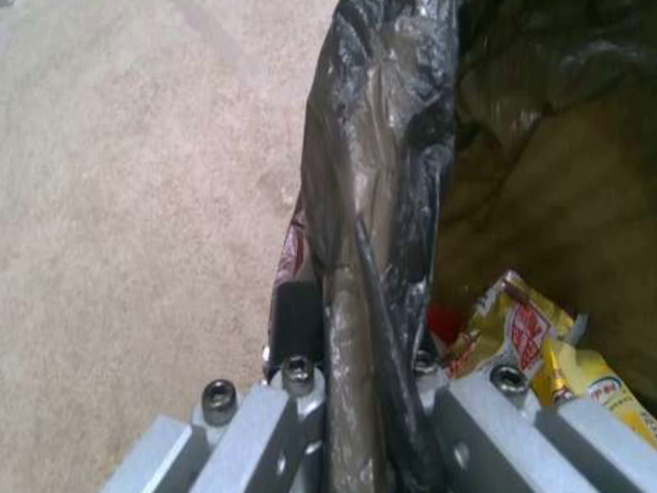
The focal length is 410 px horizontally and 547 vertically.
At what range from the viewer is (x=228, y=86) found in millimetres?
738

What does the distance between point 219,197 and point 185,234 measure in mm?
71

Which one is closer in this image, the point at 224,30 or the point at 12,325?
the point at 12,325

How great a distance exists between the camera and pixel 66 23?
34.47 inches

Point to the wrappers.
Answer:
(560,353)

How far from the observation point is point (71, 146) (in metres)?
0.69

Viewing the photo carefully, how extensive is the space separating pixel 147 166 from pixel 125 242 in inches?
4.59

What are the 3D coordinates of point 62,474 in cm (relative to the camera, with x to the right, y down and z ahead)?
(-31.7, 20.4, 45.1)

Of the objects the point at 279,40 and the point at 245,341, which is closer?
the point at 245,341

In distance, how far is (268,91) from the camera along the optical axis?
726mm

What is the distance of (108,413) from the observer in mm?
481

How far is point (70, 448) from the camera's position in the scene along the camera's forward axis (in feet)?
1.52

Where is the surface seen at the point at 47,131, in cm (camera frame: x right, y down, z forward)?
(-52.0, -16.0, 70.8)

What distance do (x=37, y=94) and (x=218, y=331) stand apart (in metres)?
0.58

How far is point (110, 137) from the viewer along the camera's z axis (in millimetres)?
692

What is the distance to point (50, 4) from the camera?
0.91 m

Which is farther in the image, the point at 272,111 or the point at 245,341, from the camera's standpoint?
the point at 272,111

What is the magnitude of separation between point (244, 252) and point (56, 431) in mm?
293
